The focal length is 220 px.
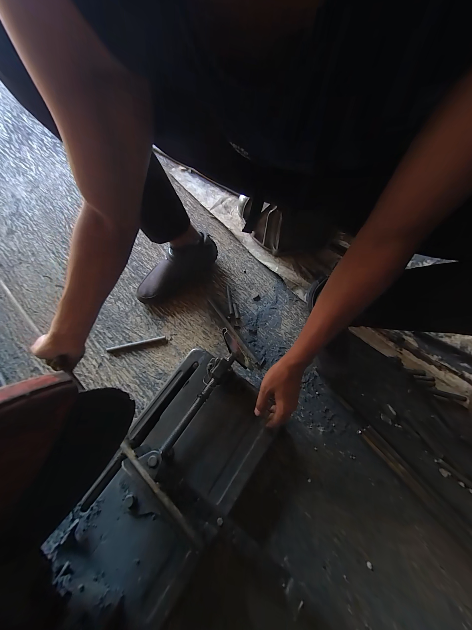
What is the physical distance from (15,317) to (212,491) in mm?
674

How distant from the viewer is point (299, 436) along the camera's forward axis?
1.626ft

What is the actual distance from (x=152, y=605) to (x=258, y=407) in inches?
13.72

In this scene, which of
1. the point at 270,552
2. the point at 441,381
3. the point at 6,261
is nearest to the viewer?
the point at 270,552

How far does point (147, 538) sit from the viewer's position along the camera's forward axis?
378 millimetres

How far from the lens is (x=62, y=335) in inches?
15.54

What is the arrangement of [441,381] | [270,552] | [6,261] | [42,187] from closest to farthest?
[270,552]
[441,381]
[6,261]
[42,187]

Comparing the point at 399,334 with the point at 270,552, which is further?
the point at 399,334

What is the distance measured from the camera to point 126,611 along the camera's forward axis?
0.345 metres

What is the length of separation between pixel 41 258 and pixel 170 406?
620 mm

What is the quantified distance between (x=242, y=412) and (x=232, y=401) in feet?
0.100

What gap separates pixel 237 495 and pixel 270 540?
107mm

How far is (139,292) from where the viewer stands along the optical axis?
0.590m

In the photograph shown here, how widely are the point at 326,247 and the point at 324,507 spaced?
2.125ft

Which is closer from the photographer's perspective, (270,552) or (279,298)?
(270,552)

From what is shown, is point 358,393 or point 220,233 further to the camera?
point 220,233

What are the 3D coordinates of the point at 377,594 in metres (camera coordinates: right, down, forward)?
(0.256, 0.504, 0.391)

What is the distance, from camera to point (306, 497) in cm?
45.0

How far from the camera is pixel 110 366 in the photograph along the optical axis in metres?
0.554

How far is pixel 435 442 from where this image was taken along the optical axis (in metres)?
0.480

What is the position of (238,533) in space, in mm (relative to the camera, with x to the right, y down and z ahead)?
(5, 377, 374)

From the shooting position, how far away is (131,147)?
273 millimetres

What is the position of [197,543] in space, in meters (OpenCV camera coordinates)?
(-0.060, 0.359, 0.341)
